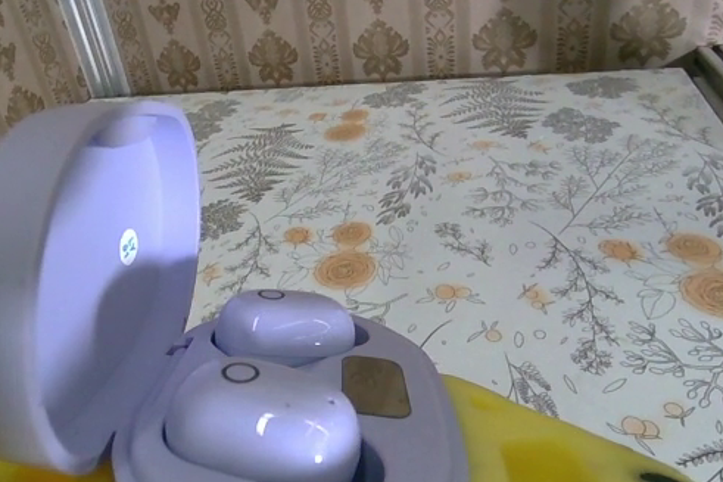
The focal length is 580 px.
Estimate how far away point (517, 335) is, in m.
0.294
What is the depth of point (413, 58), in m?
0.687
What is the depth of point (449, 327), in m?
0.306
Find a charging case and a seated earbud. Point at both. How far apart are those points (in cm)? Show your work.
Charging case: at (71, 351), depth ≈ 6.7 cm
Seated earbud: at (271, 325), depth ≈ 8.0 cm
Offset in the image plane ≈ 2.3 cm
Depth offset = 8.0 − 6.7 = 1.3 cm
Total distance = √(offset in the image plane² + depth offset²) = √(2.3² + 1.3²) = 2.6 cm
